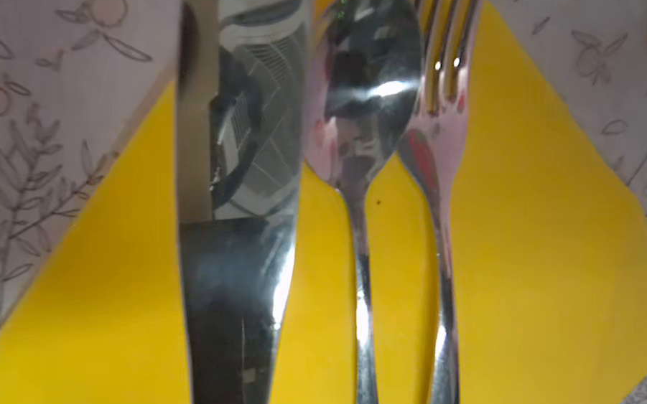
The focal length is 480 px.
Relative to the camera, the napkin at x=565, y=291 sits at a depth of 182 mm.
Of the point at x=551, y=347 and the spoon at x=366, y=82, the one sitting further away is the point at x=551, y=347.
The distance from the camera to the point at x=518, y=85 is 158 mm.
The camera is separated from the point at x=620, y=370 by 202 mm.
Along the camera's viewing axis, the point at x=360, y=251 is 147 mm out.
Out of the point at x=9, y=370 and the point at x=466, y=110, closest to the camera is the point at x=9, y=370.
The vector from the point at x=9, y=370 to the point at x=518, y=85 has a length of 162 mm.
